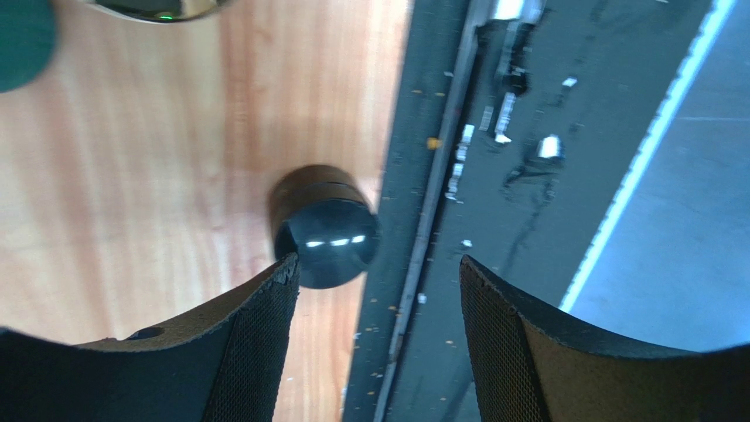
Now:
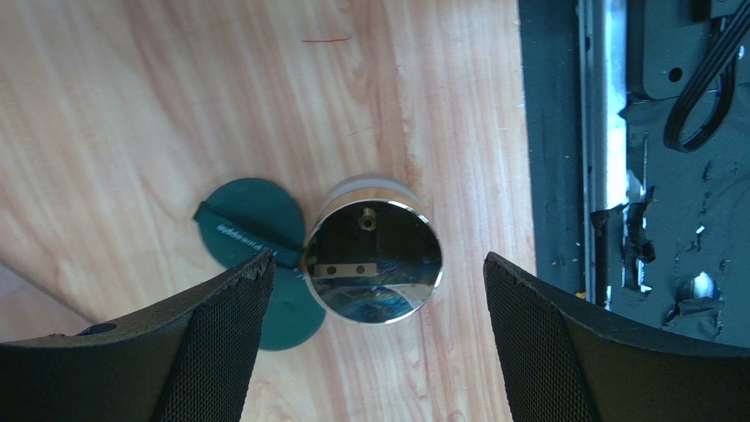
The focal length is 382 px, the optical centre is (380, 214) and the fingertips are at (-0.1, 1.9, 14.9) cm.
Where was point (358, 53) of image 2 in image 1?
out of view
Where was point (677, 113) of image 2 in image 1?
out of view
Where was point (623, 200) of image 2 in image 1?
[516, 13]
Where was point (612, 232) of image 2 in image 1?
[492, 53]
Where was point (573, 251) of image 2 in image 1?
[441, 82]
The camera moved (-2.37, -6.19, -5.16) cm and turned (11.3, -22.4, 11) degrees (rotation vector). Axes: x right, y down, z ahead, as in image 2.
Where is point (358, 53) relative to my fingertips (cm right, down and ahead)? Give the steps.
Match in image 1: out of view, so can't triangulate
Depth ≈ 16.9 cm
Right of the camera = (x − centre x) × depth ÷ focal length = (358 − 380) × 16.9 ÷ 382 = -1.0 cm
Down from the camera = (y − centre y) × depth ÷ focal length = (53 − 214) × 16.9 ÷ 382 = -7.1 cm
From the fingertips = (right, down, depth) − fingertips = (-1.0, -7.1, 16.9) − (-0.1, 1.9, 14.9) = (-0.9, -9.0, 2.0) cm
Would the fingertips close on that exact spot? no
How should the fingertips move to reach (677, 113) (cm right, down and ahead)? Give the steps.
Match in image 1: out of view, so can't triangulate
Depth ≈ 17.3 cm
Right of the camera ≈ 13.7 cm
Down from the camera ≈ -4.7 cm
From the fingertips = (right, down, depth) − fingertips = (13.7, -4.7, 17.3) − (-0.1, 1.9, 14.9) = (13.8, -6.6, 2.4) cm
Would the fingertips close on that exact spot? no
